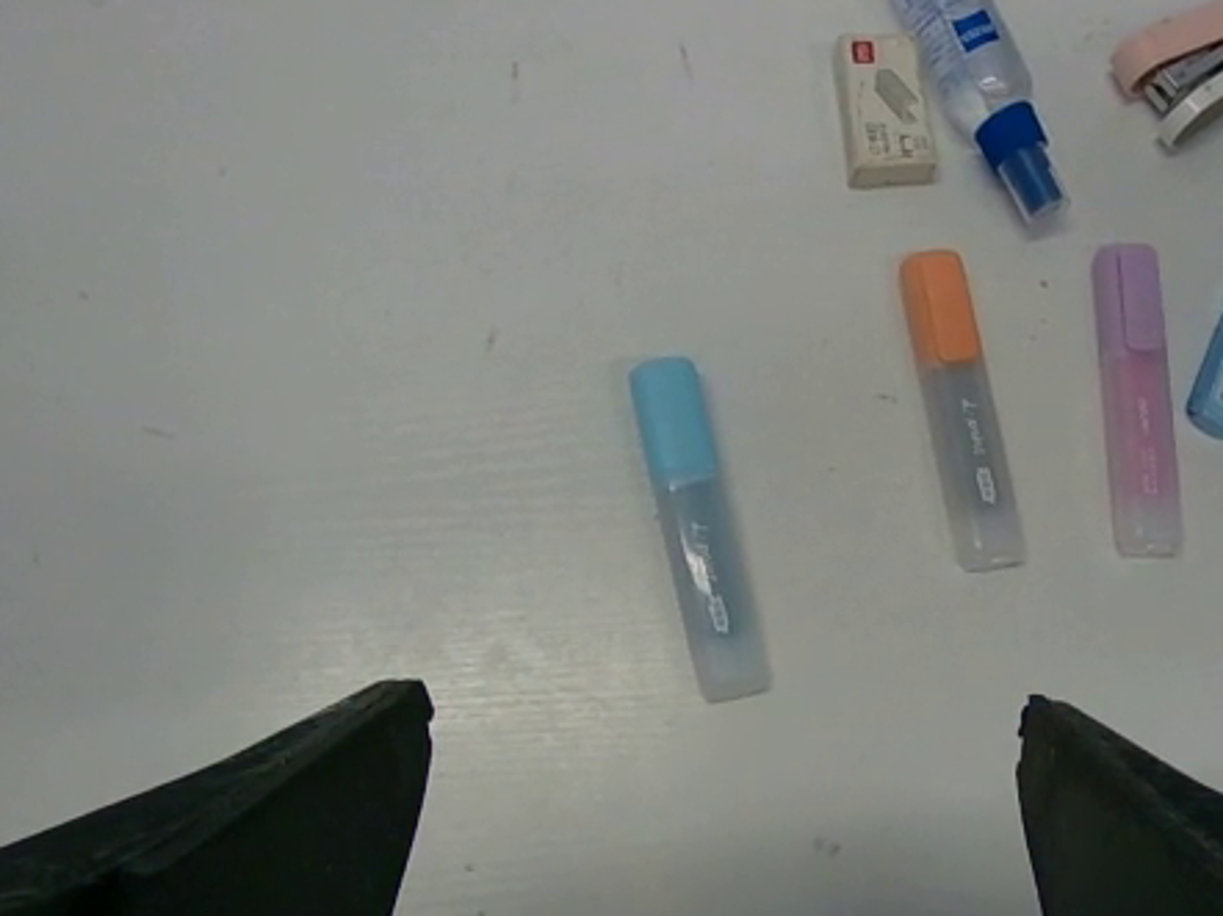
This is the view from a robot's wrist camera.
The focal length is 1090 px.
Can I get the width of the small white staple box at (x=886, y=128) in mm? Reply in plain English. I'd estimate 33 mm.
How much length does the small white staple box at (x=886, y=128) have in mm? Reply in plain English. 57 mm.
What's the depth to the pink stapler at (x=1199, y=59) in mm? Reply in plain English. 409 mm.
